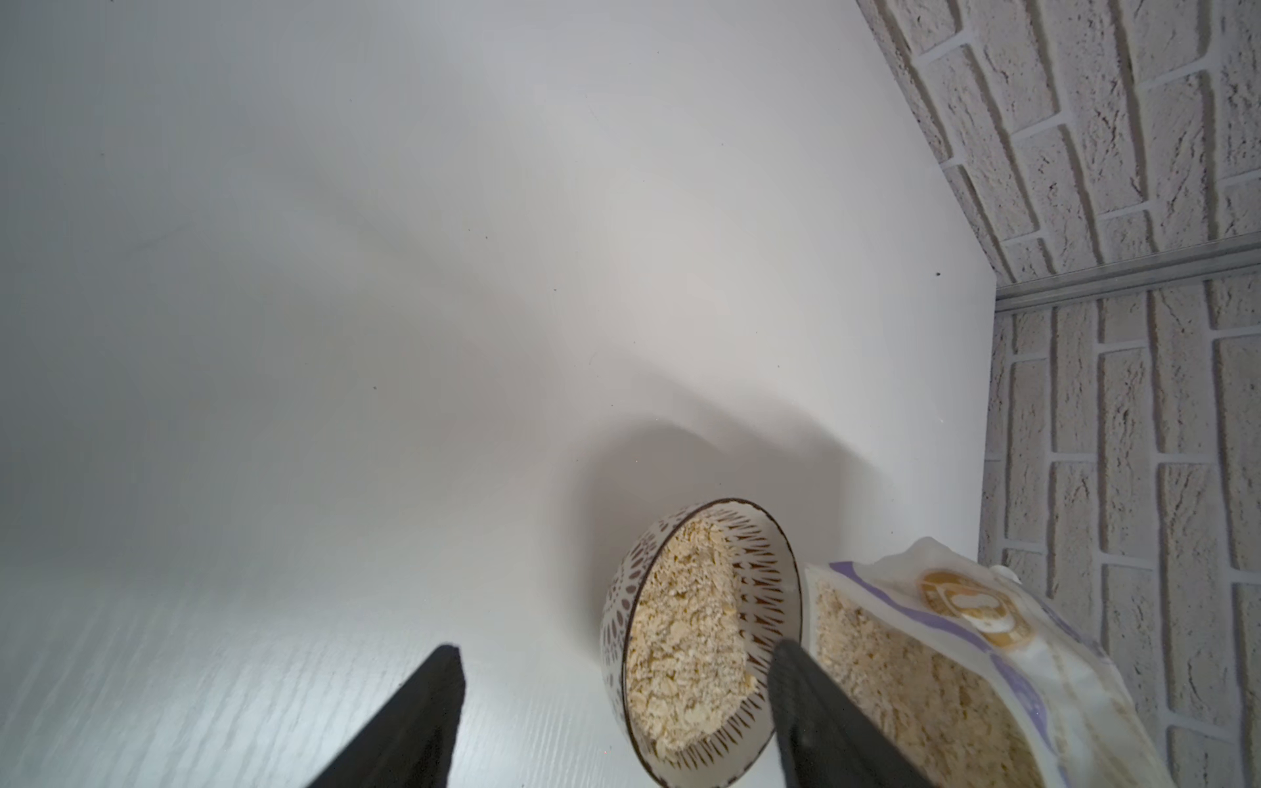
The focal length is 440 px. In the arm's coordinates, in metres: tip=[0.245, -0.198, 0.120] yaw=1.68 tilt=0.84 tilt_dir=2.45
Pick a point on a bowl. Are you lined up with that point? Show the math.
Bowl: at (711, 764)
Where the gripper would land, going straight down: (460, 553)
Offset right in the picture ≈ 0.092 m
Offset up in the picture ≈ -0.089 m
Picture right, in the arm's axes = (cos(yaw), sin(yaw)) = (cos(1.68), sin(1.68)) = (-0.109, 0.994)
Picture up, in the arm's axes = (-sin(yaw), cos(yaw)) = (-0.994, -0.109)
Move = offset right · picture right + offset up · picture up = 0.092 · (-0.109, 0.994) + (-0.089) · (-0.994, -0.109) = (0.078, 0.101) m
New position = tip + move = (0.245, -0.198) + (0.078, 0.101) = (0.323, -0.097) m
Length of the move = √(0.078² + 0.101²) = 0.128 m
Lined up (within 0.02 m)? 0.128 ≥ 0.02, so no
